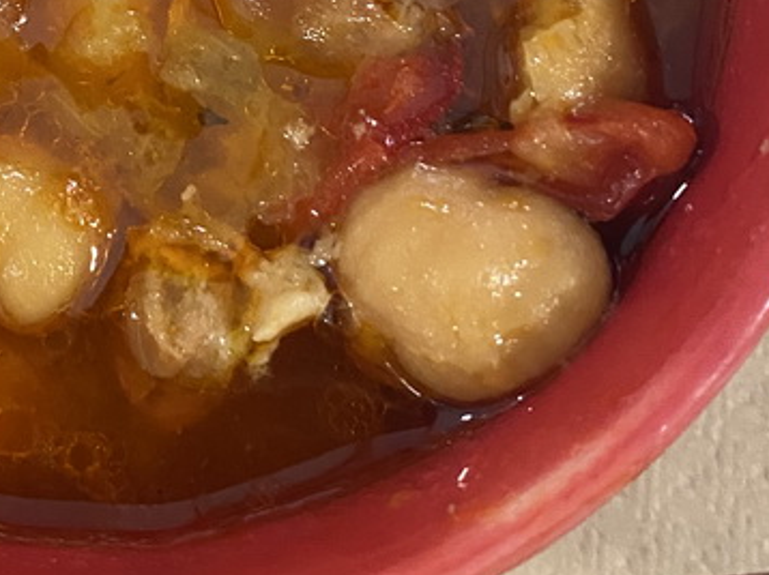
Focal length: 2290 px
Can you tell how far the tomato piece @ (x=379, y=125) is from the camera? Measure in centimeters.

About 19.9 cm.

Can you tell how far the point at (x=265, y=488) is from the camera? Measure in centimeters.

About 19.8 cm.

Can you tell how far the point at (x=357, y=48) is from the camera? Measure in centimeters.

About 19.8 cm.

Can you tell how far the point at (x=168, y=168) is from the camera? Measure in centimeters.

About 20.0 cm.

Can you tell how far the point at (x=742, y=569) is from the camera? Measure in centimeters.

About 22.9 cm.

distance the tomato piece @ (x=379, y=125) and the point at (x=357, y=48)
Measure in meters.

About 0.007 m.

